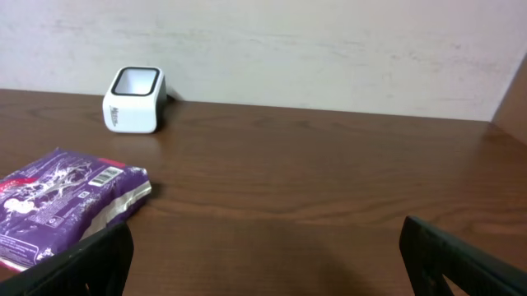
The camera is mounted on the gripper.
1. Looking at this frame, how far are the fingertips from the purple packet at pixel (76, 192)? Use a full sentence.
The Euclidean distance from the gripper fingertips to the purple packet at pixel (76, 192) is 23.9 centimetres.
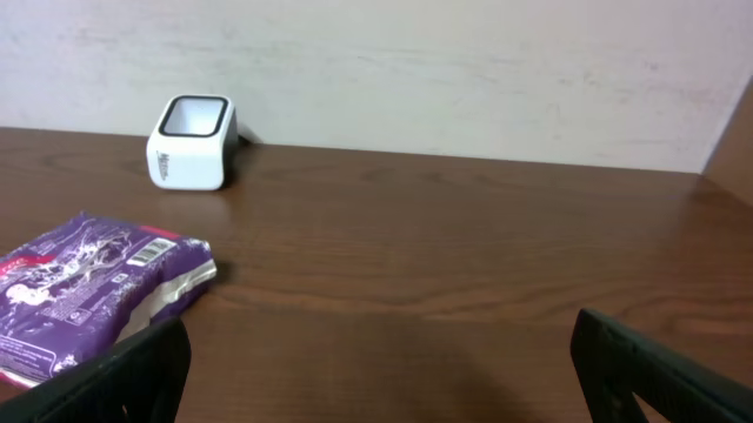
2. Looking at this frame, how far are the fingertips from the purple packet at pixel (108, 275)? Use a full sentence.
The Euclidean distance from the gripper fingertips to the purple packet at pixel (108, 275) is 24.0 centimetres.
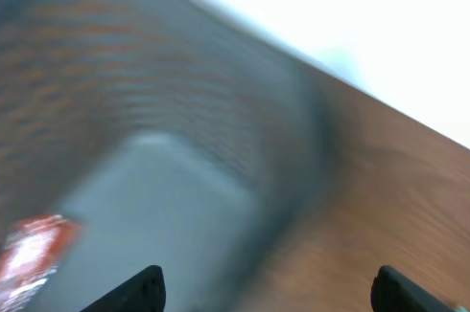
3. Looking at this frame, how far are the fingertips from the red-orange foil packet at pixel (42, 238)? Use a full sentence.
The Euclidean distance from the gripper fingertips to the red-orange foil packet at pixel (42, 238) is 39.9 centimetres.
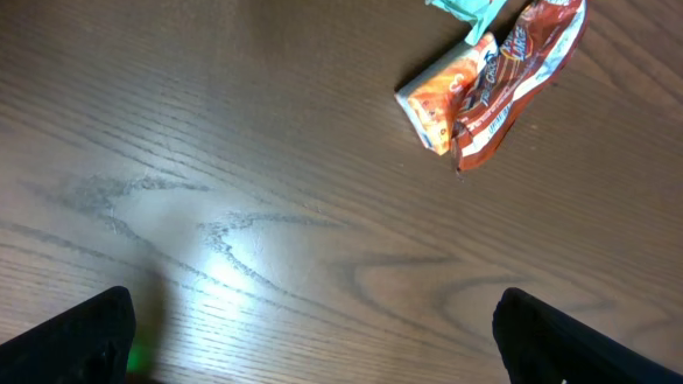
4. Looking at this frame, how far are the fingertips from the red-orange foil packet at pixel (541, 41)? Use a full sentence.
The Euclidean distance from the gripper fingertips to the red-orange foil packet at pixel (541, 41) is 25.3 centimetres.
